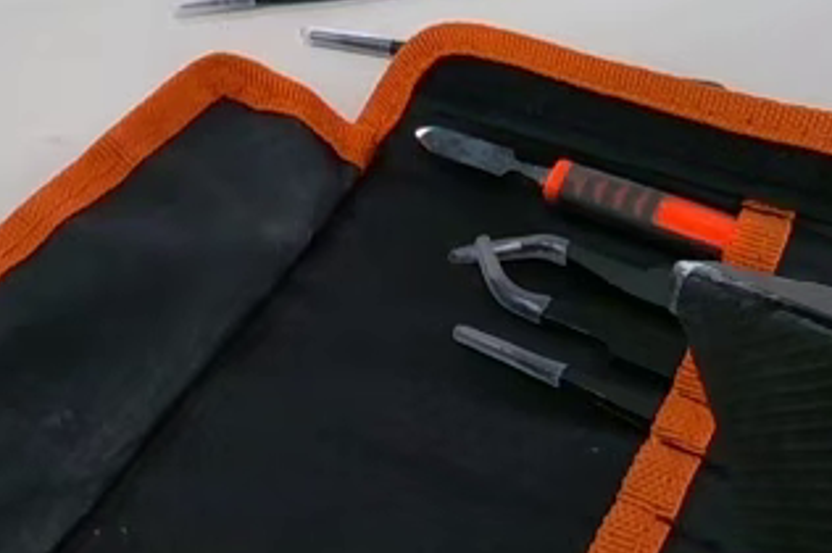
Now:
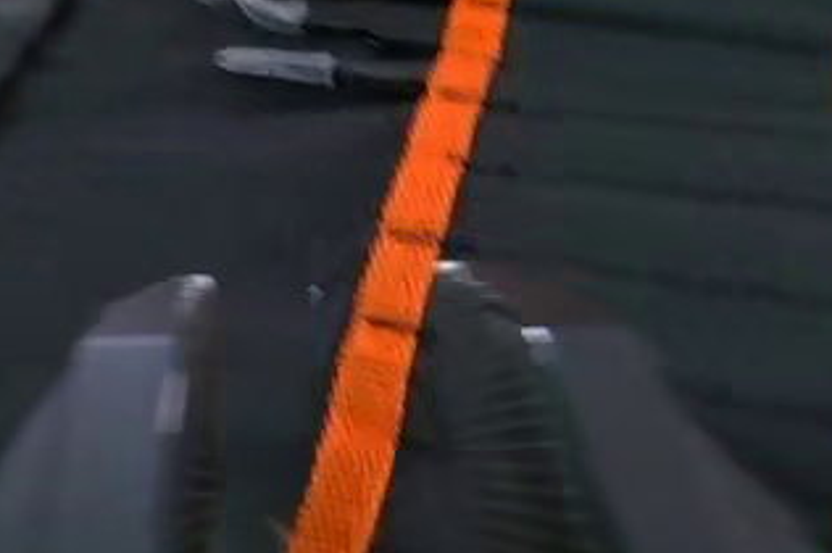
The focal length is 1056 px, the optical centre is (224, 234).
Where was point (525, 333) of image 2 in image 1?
on the gripper
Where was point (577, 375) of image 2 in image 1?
on the gripper
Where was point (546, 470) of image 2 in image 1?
on the gripper
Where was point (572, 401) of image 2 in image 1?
on the gripper
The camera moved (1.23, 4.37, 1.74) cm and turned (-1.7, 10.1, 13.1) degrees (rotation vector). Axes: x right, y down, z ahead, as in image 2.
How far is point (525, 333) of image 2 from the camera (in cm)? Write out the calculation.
Match in image 1: it moves with the camera, so can't triangulate
Estimated depth ≈ 7.8 cm
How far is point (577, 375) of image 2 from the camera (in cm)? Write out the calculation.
Match in image 1: it moves with the camera, so can't triangulate
Estimated depth ≈ 7.2 cm
